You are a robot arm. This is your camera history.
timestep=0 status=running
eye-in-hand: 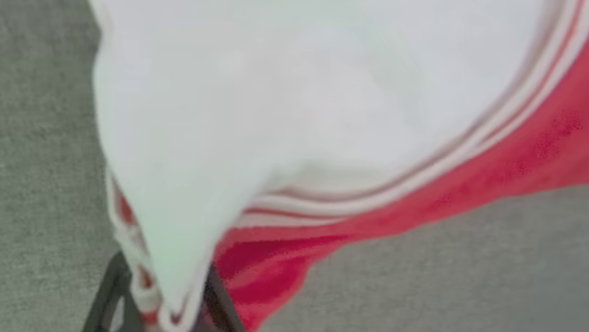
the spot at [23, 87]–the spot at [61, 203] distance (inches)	1.2
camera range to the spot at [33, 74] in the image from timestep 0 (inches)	4.2
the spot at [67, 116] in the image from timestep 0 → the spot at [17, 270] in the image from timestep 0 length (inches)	1.8
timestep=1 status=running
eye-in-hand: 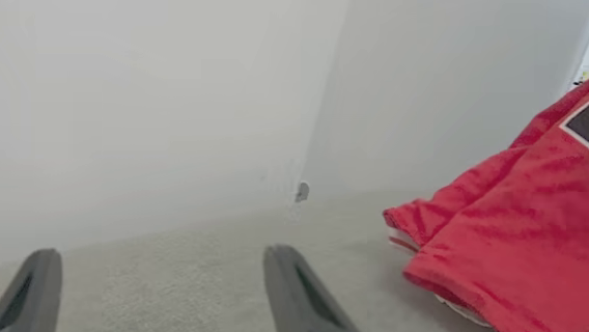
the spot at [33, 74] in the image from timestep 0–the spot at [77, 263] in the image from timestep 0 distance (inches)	2.0
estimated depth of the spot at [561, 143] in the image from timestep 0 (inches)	5.8
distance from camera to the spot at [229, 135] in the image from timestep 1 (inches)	25.4
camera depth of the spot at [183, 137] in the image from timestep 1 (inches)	23.2
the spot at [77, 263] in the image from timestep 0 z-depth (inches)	5.0
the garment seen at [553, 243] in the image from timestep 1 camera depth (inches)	14.9
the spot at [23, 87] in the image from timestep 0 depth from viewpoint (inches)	4.2
